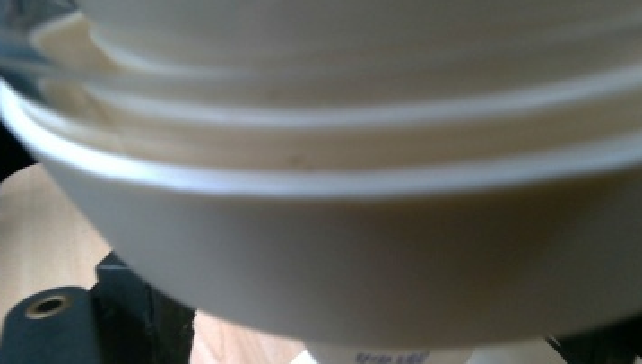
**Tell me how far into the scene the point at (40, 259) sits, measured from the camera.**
Roughly 290 millimetres

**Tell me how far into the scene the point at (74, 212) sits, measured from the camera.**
Roughly 329 millimetres

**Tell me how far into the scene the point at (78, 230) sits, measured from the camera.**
Roughly 309 millimetres

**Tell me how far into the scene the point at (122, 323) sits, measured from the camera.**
Roughly 66 millimetres

